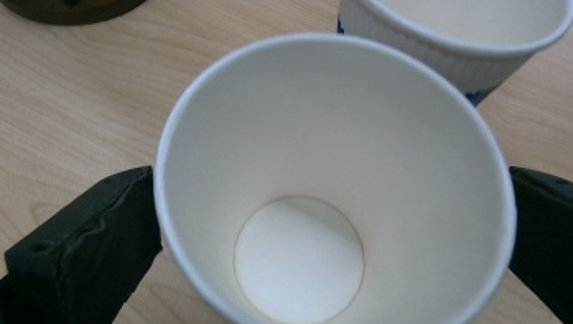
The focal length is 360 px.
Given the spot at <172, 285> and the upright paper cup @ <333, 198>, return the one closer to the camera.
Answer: upright paper cup @ <333, 198>
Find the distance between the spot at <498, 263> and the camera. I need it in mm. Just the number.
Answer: 64
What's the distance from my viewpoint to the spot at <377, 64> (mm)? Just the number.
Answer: 83
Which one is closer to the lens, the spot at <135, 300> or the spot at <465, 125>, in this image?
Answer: spot at <465, 125>
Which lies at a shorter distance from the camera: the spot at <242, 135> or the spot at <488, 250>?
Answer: spot at <488, 250>
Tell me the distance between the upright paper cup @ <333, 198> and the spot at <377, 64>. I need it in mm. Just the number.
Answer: 57
